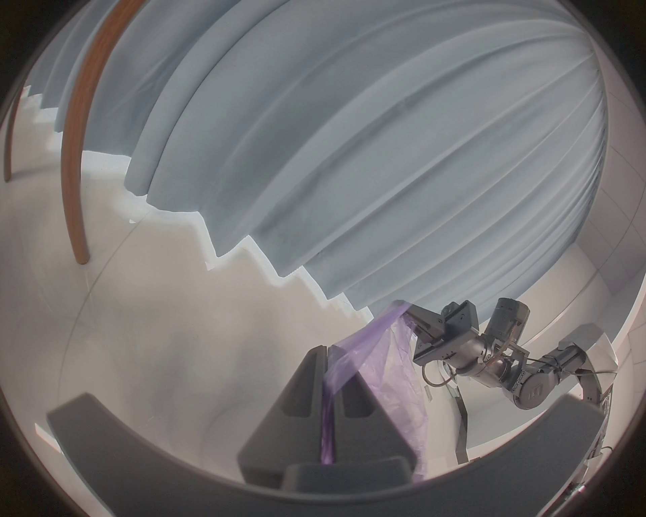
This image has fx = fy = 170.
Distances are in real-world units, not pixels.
- What is the direct line distance between the spot at (270, 210) and the spot at (190, 313)? A rough figure will do.
- That's roughly 290 millimeters.
- Relative to the spot at (402, 175), how far back does the spot at (270, 210) sit? A rough figure will do.
- Just about 93 millimeters.
- Give me the depth of the spot at (450, 190). A rough figure will do.
- 398 millimeters or so.
- What's the depth of the spot at (429, 404) in this frame? A rough figure will do.
- Maybe 787 millimeters.
- When you look at this picture and think about how far things are from the camera, which would you say is nearer, the spot at (190, 313) or the spot at (460, 310)?
- The spot at (460, 310) is closest.
- Work out how far the spot at (260, 415) is from the camera's viewpoint. A rough figure will do.
- Roughly 240 millimeters from the viewpoint.
